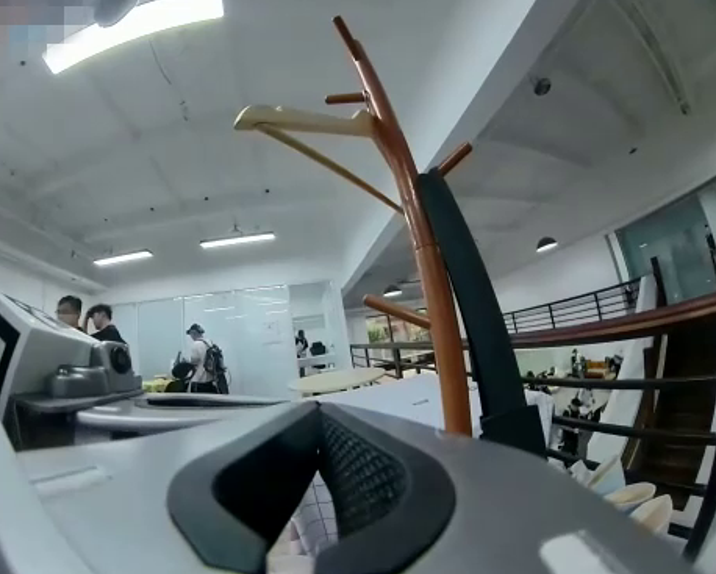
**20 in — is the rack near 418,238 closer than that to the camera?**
Yes

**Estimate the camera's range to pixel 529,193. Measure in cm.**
434.4 cm

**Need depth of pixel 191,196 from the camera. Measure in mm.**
3087 mm

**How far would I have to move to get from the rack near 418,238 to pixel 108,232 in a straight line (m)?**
5.662 m

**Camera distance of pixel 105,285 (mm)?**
3299 mm

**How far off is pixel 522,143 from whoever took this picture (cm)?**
301.4 cm

